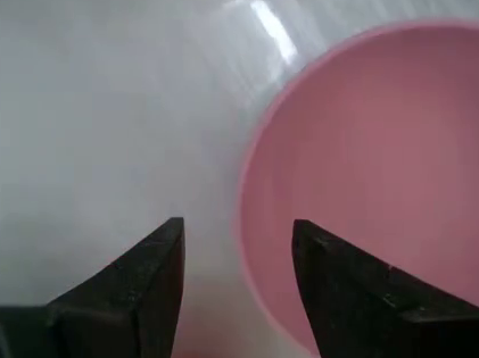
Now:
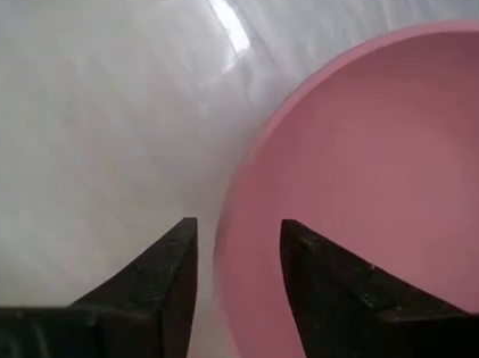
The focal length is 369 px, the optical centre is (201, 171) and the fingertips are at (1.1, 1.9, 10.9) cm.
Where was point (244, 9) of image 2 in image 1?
[288, 18]
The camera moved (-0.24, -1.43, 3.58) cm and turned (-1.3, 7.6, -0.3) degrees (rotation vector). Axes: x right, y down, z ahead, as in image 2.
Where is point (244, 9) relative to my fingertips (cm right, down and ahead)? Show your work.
In image 1: (288, 18)
Lens distortion: small, but the point shifts too little to triangulate reliably
Estimated depth ≈ 18.3 cm
Right of the camera = (x - centre x) * depth / focal length = (244 - 201) * 18.3 / 369 = 2.1 cm
Down from the camera = (y - centre y) * depth / focal length = (9 - 171) * 18.3 / 369 = -8.0 cm
From the fingertips = (right, down, depth) - fingertips = (2.1, -8.0, 18.3) - (1.1, 1.9, 10.9) = (1.0, -9.9, 7.4) cm
Would closing now pinch that exact spot? no
